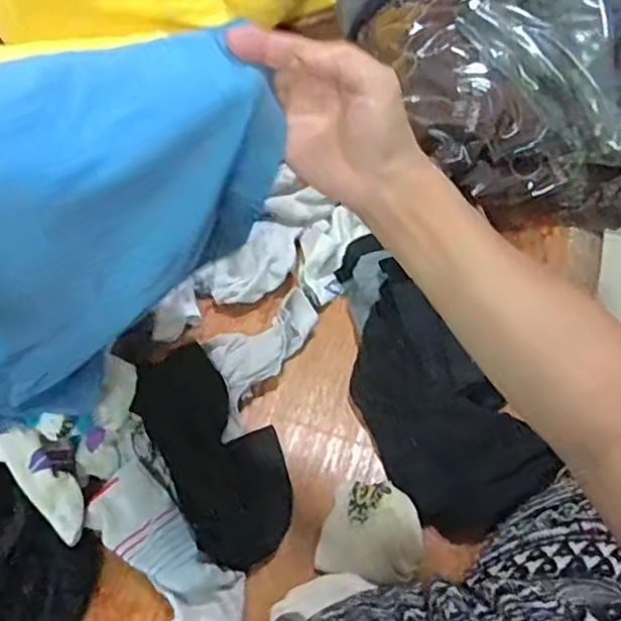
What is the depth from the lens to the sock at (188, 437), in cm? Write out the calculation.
Edges: (170, 351), (270, 558)
Real size across the view ≈ 25.6 cm
Apparent size = √((270 − 170)² + (558 − 351)²) = 230 px
Focal length ≈ 650 px
Depth = focal length × real size / apparent size = 650 × 25.6 / 230 = 72.3 cm
